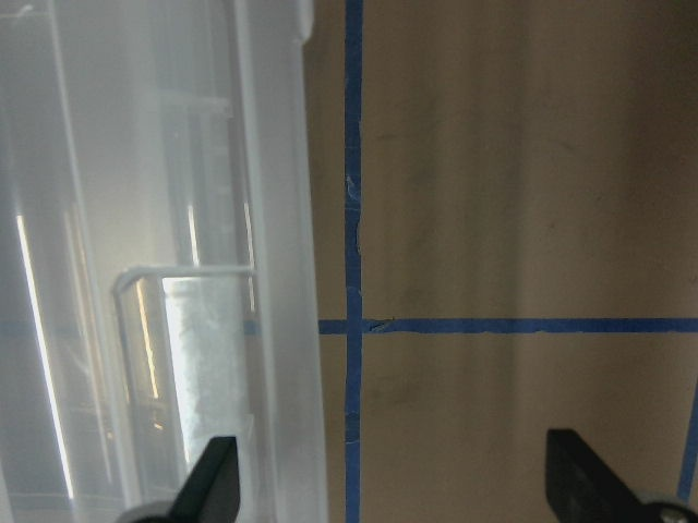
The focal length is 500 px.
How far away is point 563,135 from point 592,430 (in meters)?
0.203

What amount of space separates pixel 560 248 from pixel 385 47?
0.164m

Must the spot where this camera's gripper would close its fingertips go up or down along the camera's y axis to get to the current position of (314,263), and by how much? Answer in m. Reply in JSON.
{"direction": "up", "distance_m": 0.057}

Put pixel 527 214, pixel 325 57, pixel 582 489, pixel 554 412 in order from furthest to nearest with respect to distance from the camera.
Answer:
pixel 554 412 → pixel 527 214 → pixel 325 57 → pixel 582 489

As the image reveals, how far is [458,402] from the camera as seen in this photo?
1.125 feet

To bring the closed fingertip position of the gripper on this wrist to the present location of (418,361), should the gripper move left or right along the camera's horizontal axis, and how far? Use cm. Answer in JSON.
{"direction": "right", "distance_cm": 3.1}

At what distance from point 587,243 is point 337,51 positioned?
0.194m

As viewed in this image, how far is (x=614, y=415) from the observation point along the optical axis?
13.65 inches

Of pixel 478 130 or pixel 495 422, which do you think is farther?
pixel 495 422

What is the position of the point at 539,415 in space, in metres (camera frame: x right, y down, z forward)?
(0.126, 0.108, 0.346)

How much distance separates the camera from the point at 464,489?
0.359 meters

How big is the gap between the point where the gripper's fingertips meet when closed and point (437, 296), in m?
0.175

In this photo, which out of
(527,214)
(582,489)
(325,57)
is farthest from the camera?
(527,214)

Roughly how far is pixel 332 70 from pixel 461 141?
8.7 cm

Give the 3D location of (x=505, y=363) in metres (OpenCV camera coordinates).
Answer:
(0.100, 0.070, 0.337)

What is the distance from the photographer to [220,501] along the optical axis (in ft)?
0.416

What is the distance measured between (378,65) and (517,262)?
148 mm

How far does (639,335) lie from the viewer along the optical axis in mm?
333

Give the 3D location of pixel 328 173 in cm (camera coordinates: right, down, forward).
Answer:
(-1.6, -5.1, 30.7)

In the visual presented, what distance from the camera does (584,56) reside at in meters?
0.293

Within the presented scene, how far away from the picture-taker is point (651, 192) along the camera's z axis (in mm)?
312

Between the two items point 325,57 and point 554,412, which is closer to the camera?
point 325,57

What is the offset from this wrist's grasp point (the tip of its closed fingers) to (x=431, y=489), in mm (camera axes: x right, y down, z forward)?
(43, 105, 199)

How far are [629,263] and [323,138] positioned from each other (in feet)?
0.687

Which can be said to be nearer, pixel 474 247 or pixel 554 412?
pixel 474 247

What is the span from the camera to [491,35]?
11.43 inches

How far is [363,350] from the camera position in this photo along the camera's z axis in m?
0.333
